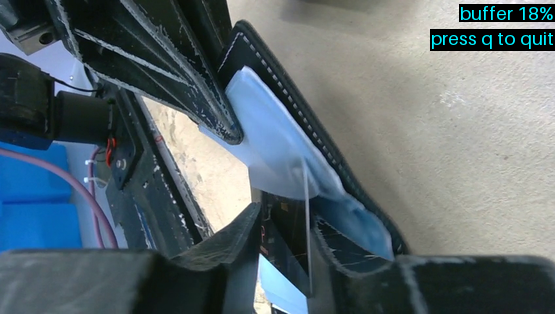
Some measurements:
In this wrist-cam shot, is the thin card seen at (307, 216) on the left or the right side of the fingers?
right
